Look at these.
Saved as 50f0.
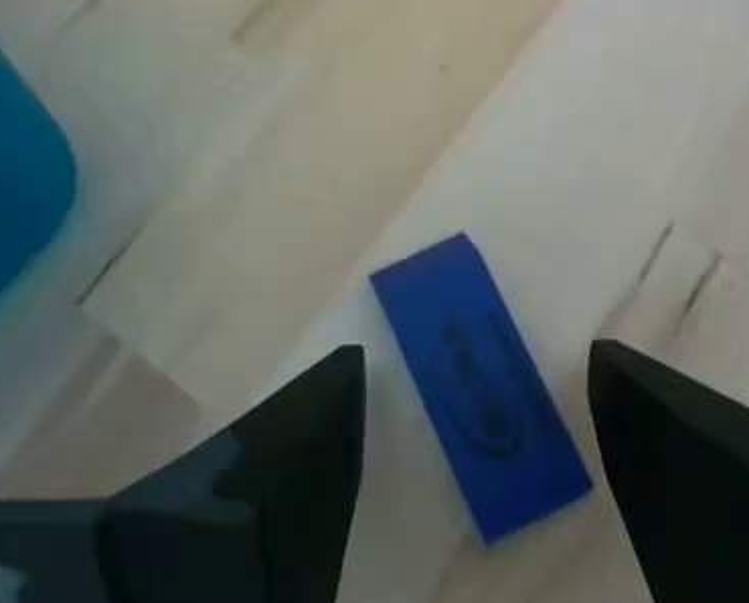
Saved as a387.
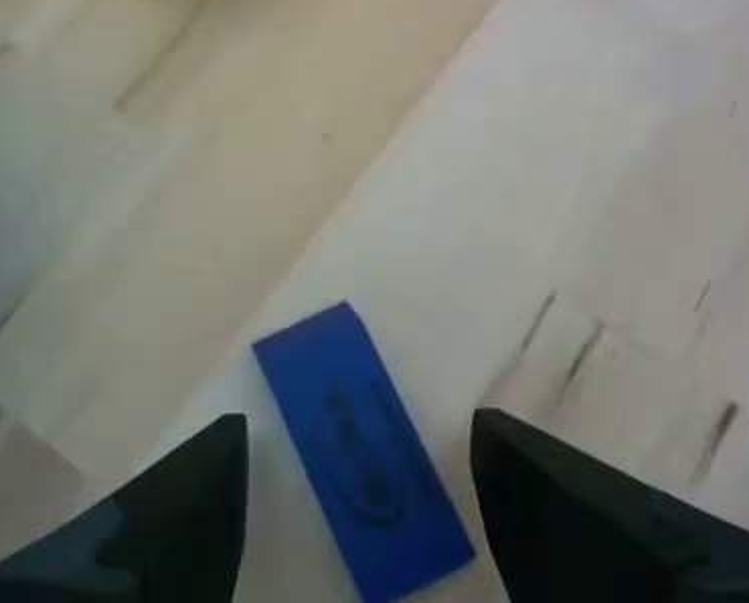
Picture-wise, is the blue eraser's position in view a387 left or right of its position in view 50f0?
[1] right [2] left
[2]

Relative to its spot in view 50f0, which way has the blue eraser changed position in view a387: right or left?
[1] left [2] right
[1]

